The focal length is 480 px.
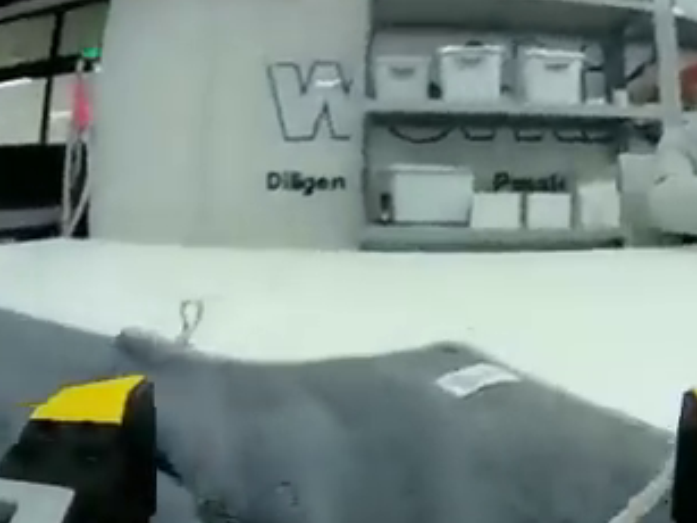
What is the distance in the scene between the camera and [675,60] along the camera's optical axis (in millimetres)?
1772

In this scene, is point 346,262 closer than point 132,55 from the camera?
Yes

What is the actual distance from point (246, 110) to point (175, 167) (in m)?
0.55

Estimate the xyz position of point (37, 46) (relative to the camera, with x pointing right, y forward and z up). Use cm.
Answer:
(-283.7, 330.4, 171.0)

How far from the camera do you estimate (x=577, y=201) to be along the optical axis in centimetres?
224.7

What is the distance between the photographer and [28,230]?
2.37m

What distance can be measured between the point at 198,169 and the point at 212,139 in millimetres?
193

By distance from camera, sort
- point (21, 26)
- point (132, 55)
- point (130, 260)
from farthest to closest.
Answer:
point (21, 26), point (132, 55), point (130, 260)

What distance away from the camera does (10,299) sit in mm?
485

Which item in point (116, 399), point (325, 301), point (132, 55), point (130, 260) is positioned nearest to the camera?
point (116, 399)

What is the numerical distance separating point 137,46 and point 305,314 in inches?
108.74

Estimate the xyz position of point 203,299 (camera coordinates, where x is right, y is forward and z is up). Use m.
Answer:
(-0.181, 0.583, -0.051)

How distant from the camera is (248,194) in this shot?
2762 mm

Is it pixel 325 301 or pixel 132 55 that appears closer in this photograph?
pixel 325 301

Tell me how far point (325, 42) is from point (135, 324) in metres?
2.53

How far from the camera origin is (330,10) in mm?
2575

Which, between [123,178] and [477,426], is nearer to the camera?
[477,426]

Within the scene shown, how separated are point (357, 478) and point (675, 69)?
241.8 centimetres

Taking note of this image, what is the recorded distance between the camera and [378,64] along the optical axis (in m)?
2.14

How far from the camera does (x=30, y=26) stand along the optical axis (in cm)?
327.9

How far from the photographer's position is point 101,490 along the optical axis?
0.253 feet

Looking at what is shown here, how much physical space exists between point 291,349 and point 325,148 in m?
2.38

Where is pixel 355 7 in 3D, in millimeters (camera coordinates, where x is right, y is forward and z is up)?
(16, 2562, 1482)
